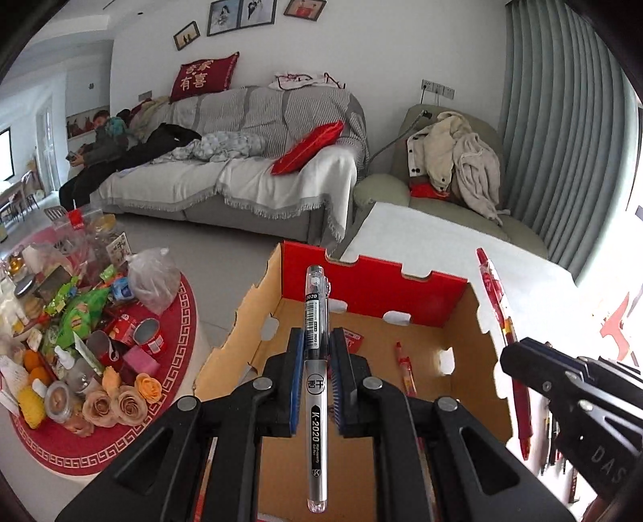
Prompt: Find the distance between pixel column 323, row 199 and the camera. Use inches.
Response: 40.0

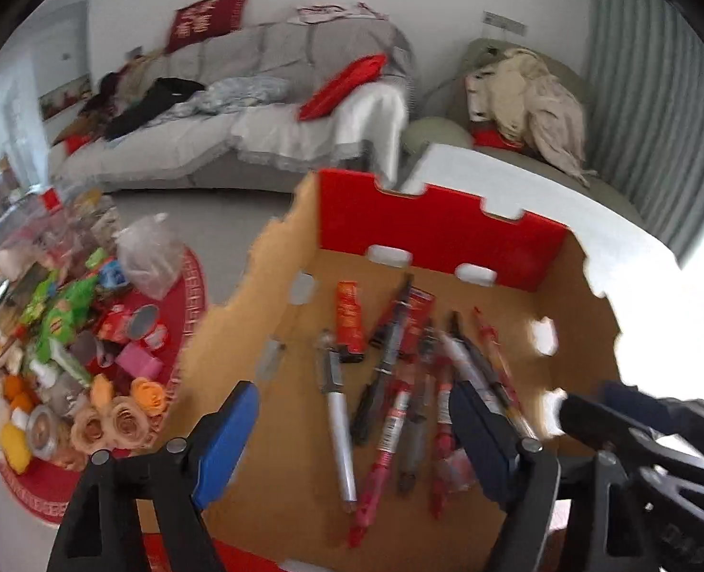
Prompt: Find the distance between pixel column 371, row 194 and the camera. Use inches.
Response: 9.3

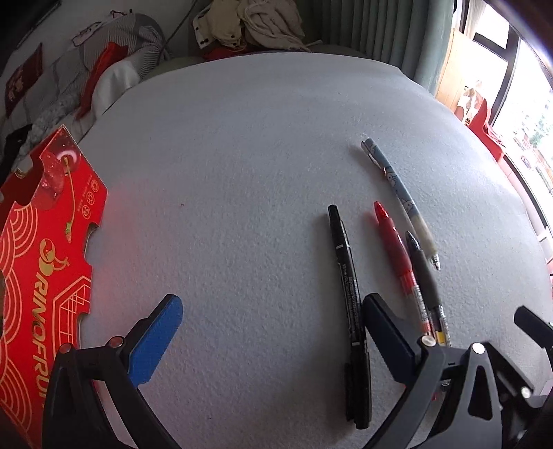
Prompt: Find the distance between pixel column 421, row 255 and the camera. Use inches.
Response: 4.6

